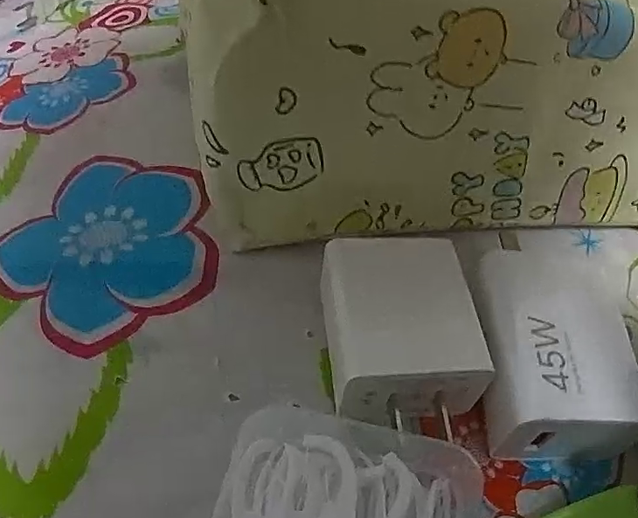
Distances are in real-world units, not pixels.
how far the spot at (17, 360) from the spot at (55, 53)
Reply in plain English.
~22.4 centimeters
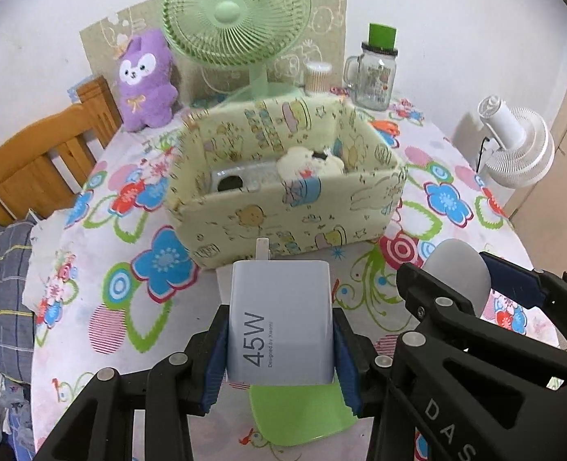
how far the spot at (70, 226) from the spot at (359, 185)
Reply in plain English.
~41.2 centimeters
